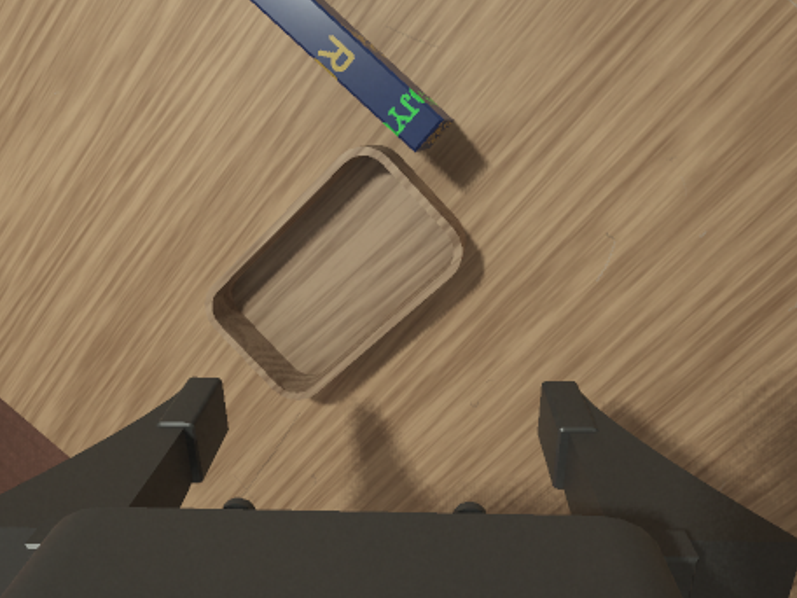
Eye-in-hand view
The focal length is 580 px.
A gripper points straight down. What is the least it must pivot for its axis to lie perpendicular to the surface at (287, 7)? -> 0°
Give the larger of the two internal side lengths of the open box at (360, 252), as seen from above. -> 3.1in
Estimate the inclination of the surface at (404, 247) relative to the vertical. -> 90°
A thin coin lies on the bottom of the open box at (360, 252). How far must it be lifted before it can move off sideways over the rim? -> 0.6in
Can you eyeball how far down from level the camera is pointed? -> 70°
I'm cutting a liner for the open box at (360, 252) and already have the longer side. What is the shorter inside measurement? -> 1.8in
